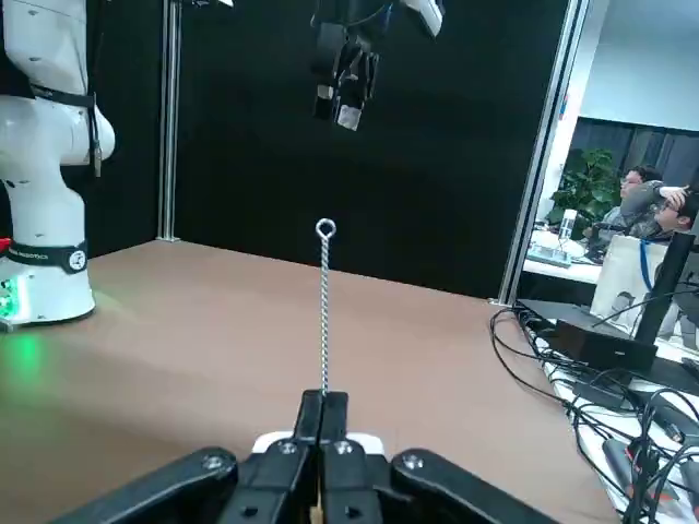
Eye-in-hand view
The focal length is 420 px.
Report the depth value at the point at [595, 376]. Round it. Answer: roughly 0.85 m
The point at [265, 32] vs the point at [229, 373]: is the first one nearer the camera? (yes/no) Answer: no
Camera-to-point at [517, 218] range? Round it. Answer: roughly 1.25 m
